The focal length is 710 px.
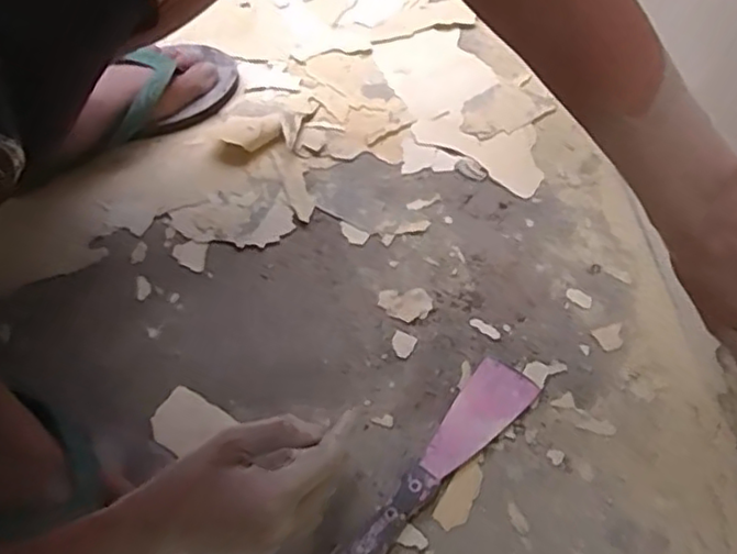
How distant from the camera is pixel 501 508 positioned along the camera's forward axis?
19.62 inches

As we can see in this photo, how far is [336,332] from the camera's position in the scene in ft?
1.896

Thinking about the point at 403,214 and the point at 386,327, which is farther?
the point at 403,214

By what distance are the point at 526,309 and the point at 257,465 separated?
0.855 feet

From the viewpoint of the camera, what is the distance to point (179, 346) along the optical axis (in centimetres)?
58.5

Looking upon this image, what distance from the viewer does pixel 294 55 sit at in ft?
2.442

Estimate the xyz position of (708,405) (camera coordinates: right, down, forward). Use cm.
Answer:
(25.6, 9.6, 51.8)

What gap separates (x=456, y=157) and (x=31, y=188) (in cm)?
39.1

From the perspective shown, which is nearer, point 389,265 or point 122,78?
point 389,265

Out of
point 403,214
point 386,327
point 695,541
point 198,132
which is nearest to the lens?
point 695,541

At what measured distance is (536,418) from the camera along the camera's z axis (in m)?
0.529

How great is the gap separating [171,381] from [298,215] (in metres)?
0.177

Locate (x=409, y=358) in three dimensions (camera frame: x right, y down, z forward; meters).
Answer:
(0.032, 0.065, 0.561)

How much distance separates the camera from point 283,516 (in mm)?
421

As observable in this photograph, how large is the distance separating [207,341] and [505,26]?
358 mm

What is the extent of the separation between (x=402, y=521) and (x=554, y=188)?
0.326 metres

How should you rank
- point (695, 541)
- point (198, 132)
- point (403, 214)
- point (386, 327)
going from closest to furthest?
point (695, 541)
point (386, 327)
point (403, 214)
point (198, 132)

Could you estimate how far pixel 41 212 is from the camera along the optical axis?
2.199 feet

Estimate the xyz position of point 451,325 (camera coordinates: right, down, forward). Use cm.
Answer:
(6.8, 4.0, 57.4)

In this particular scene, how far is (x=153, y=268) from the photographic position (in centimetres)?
62.6

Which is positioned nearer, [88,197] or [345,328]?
[345,328]

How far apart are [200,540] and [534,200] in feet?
1.291

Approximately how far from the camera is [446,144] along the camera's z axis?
2.213ft
